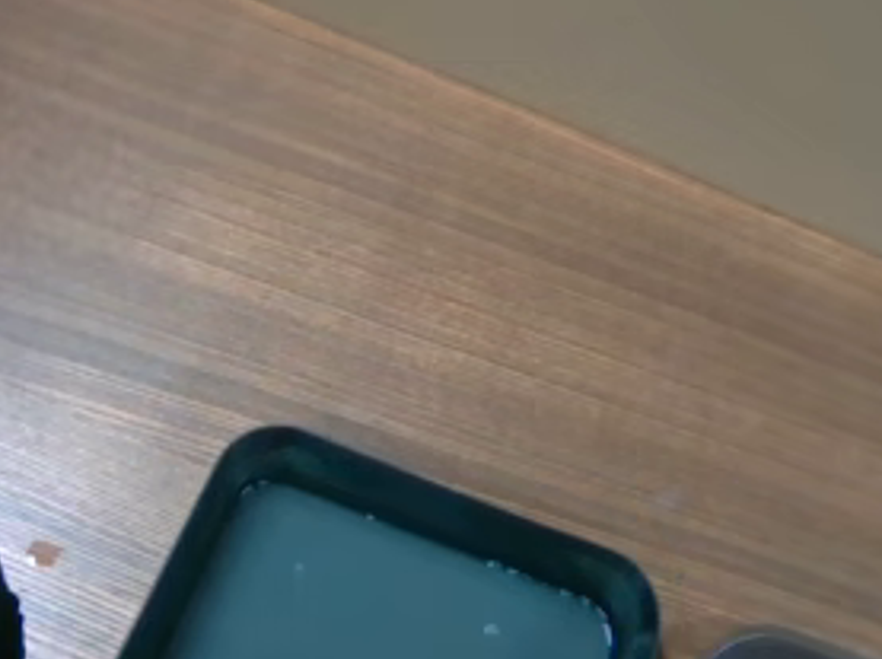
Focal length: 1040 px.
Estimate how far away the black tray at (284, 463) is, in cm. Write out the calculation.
True size ≈ 20.0 cm
Edges: (141, 614), (657, 614)
Size in the image = 657 - 141 = 516 px
Distance from the camera = focal length * true size / size in the image = 1040 * 20.0 / 516 = 40.3 cm
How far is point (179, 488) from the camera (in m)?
0.43
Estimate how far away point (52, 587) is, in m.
0.40
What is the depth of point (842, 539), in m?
0.50
